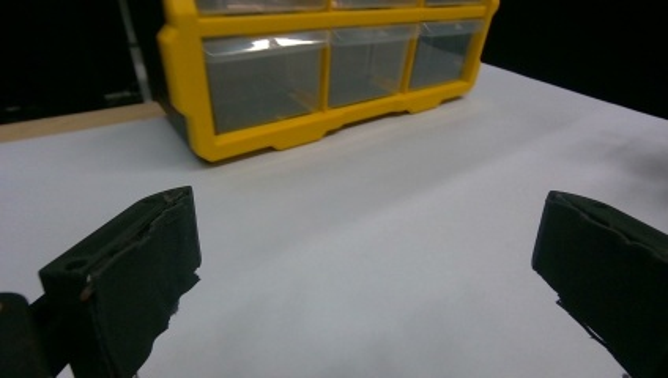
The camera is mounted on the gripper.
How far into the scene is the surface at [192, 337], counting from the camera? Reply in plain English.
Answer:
Along the camera's viewing axis, the surface at [192, 337] is 177 mm out.
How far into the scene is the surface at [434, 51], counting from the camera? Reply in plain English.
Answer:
Along the camera's viewing axis, the surface at [434, 51] is 417 mm out.
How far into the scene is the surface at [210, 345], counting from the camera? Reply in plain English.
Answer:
Along the camera's viewing axis, the surface at [210, 345] is 175 mm out.
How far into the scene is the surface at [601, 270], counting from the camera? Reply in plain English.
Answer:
Along the camera's viewing axis, the surface at [601, 270] is 70 mm out.
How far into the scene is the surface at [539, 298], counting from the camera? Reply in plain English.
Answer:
Along the camera's viewing axis, the surface at [539, 298] is 215 mm out.
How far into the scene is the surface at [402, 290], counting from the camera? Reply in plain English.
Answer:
Along the camera's viewing axis, the surface at [402, 290] is 212 mm out.
